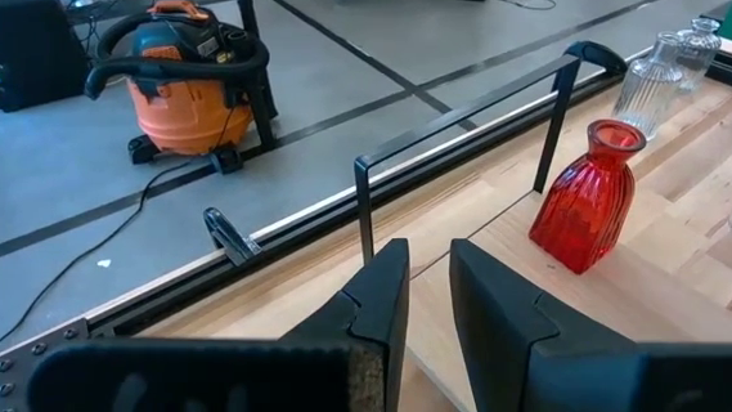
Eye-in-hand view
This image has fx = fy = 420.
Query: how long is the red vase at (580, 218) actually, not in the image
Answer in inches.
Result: Approx. 4.6 inches.
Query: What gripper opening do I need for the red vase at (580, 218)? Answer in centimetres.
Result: Approx. 5.5 centimetres.
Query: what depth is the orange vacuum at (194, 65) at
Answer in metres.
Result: Approx. 1.526 metres.
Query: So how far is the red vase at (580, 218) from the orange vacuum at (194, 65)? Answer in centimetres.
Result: Approx. 157.2 centimetres.
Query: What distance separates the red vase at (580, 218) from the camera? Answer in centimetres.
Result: Approx. 30.9 centimetres.
